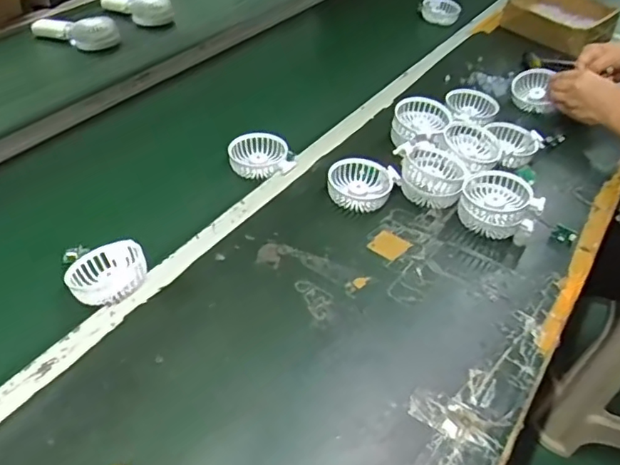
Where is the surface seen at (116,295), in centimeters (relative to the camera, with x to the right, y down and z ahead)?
(-21.8, 7.1, 63.3)

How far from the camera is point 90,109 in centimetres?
95.0

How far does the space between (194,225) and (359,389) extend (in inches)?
12.50

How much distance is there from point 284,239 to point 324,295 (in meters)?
0.103

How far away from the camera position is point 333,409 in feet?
1.818

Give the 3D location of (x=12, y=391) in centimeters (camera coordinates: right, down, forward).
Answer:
(-28.9, 15.5, 54.4)

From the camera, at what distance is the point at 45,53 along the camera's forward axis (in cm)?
114.4

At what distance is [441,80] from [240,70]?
1.258ft

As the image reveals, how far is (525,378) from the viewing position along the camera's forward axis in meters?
0.602

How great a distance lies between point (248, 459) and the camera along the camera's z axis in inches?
20.32

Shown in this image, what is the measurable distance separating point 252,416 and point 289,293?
0.517 feet

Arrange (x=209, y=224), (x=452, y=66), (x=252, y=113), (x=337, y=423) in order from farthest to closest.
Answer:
(x=452, y=66) → (x=252, y=113) → (x=209, y=224) → (x=337, y=423)

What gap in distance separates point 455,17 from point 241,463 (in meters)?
1.150

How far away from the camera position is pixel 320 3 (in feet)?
4.398

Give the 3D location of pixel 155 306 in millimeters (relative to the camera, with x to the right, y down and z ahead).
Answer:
(-169, 81, 617)

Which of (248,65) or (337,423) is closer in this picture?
(337,423)

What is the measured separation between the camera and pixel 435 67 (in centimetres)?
106.3

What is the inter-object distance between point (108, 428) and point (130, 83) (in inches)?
26.70

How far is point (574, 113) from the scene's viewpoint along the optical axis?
0.936 metres

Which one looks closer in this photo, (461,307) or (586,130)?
(461,307)

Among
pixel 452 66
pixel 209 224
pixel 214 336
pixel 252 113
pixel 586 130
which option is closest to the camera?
pixel 214 336

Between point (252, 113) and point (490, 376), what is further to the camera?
point (252, 113)

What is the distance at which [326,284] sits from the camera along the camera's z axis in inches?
26.19
